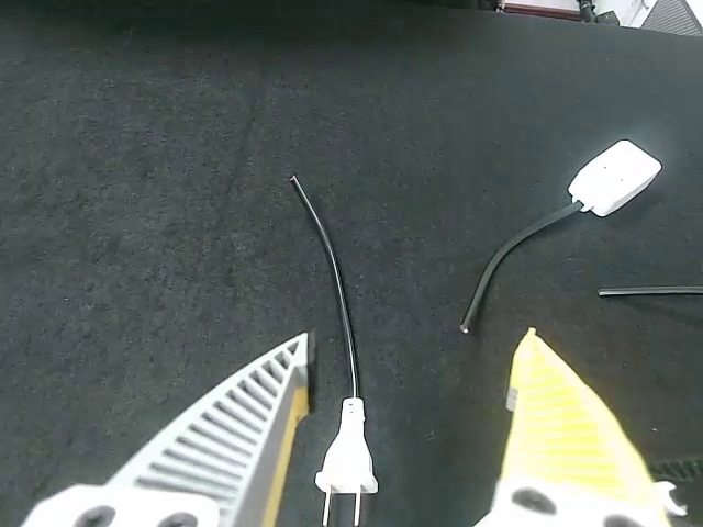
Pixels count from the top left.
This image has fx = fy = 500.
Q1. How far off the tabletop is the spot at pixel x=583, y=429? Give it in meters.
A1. 0.137 meters

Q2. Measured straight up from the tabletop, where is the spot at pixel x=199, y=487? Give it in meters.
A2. 0.139 meters

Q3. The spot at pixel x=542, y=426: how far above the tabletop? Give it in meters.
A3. 0.132 meters

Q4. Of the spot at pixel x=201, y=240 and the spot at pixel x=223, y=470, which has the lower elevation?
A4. the spot at pixel x=201, y=240

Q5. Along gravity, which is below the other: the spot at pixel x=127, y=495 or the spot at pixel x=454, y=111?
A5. the spot at pixel x=454, y=111

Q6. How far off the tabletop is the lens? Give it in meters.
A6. 0.228 meters

